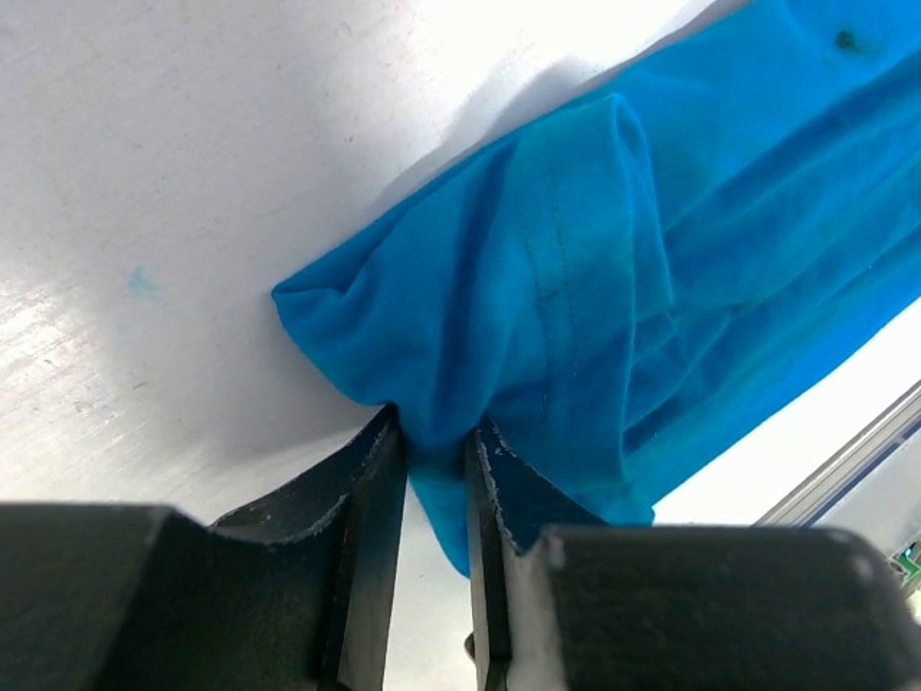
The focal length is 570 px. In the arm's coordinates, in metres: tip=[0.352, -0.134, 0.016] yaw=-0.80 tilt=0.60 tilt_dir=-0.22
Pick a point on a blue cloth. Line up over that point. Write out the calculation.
Blue cloth: at (651, 265)
Where the gripper would land: (423, 400)
Gap right in the image ≈ 0.055 m
Gap up in the image ≈ 0.035 m
Image right, in the arm's axes = (cos(yaw), sin(yaw)) = (cos(-0.80), sin(-0.80)) = (0.697, -0.717)
Image up, in the arm's axes = (-sin(yaw), cos(yaw)) = (0.717, 0.697)
Move = gap right · image right + gap up · image up = 0.055 · (0.697, -0.717) + 0.035 · (0.717, 0.697) = (0.063, -0.015) m
New position = tip + move = (0.352, -0.134) + (0.063, -0.015) = (0.415, -0.149) m
Length of the move = √(0.063² + (-0.015)²) = 0.065 m
Already lined up (within 0.02 m)? 0.065 ≥ 0.02, so no
